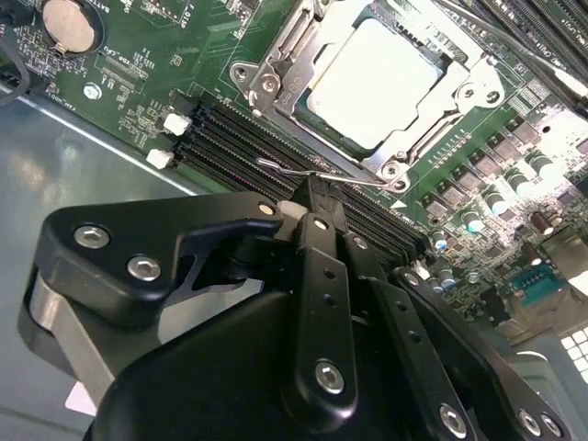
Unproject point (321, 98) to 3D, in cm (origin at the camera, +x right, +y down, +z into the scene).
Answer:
(1.2, -5.0, 15.3)

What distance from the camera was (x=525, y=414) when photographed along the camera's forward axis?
0.258ft

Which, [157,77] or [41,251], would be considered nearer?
[41,251]

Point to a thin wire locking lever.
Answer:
(353, 180)

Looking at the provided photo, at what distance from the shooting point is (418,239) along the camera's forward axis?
202 mm

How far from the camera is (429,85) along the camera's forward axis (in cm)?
14.8

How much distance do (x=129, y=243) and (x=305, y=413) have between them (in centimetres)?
4.7

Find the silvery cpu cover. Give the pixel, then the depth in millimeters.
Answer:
(280, 77), 152 millimeters

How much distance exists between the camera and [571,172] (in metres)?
0.17

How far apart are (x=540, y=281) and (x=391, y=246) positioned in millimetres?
89

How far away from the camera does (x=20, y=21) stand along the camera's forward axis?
0.14m

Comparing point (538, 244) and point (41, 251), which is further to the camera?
point (538, 244)

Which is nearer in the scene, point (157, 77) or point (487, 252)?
point (157, 77)

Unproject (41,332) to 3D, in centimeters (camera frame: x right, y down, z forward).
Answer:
(-5.2, 2.3, 7.4)

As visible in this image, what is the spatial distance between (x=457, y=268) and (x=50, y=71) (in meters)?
0.23

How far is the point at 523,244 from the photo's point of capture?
203 mm

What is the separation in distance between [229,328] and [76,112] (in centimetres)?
15.4

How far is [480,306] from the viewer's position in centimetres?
23.3

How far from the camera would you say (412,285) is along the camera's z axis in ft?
0.38
